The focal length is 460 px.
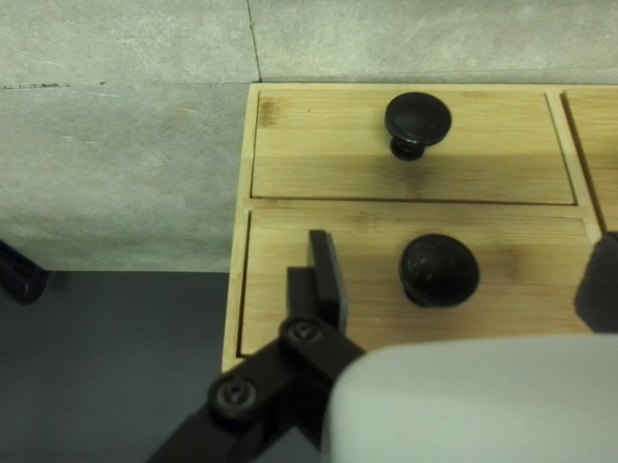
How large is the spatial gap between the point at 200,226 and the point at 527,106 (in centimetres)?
28.6

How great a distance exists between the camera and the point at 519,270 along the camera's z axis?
20.9cm

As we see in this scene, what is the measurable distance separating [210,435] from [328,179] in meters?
0.157

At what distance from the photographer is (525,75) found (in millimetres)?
262

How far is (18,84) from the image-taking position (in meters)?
0.263

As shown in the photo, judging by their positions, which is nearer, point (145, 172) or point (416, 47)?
point (416, 47)

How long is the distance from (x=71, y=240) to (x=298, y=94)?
33.5cm

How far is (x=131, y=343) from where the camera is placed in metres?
0.553

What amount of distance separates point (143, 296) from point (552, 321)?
489 millimetres

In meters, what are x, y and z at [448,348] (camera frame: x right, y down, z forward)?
(0.024, 0.020, 0.081)

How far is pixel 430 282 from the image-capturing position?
0.596 ft

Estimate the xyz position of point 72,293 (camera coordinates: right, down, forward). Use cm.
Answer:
(-31.1, 8.2, 57.6)

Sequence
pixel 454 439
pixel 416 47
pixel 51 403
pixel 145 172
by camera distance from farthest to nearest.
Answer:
1. pixel 51 403
2. pixel 145 172
3. pixel 416 47
4. pixel 454 439

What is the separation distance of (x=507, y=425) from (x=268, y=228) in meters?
0.156

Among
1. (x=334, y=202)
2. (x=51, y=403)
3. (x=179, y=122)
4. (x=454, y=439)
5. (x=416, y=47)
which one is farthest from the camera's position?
(x=51, y=403)

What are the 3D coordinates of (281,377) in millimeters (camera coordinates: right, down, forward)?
(-6, 32, 100)

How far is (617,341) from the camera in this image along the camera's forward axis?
86 mm

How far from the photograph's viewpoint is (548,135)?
0.803ft

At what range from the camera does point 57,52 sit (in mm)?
242

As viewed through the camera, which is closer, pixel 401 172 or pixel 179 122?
pixel 401 172

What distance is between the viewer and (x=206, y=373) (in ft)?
1.777

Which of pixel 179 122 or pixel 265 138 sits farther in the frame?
pixel 179 122

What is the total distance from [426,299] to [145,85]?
201mm
